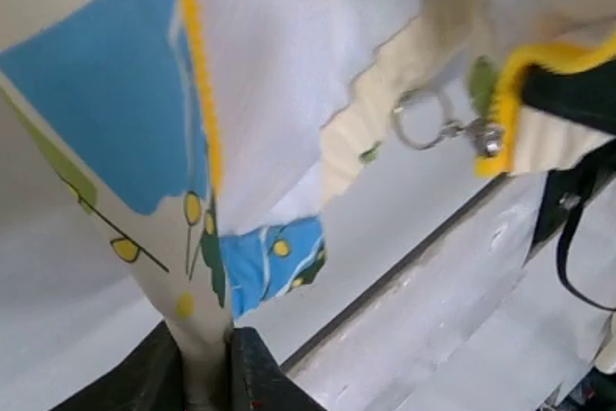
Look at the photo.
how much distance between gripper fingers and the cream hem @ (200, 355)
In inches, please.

0.8 in

